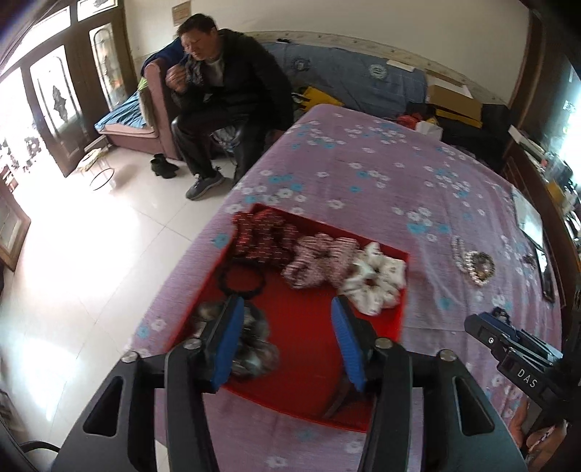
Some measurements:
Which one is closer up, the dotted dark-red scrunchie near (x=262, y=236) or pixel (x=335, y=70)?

The dotted dark-red scrunchie near (x=262, y=236), I think.

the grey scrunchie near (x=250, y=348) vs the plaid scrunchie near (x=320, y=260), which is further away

The plaid scrunchie is more distant.

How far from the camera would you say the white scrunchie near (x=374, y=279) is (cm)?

Maybe 26.5 centimetres.

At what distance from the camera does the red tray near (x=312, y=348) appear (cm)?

Around 24.0 centimetres.

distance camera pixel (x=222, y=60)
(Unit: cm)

Its depth is about 83.6 centimetres.

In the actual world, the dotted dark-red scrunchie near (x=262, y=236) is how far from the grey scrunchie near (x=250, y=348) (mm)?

Straight line: 137 millimetres.

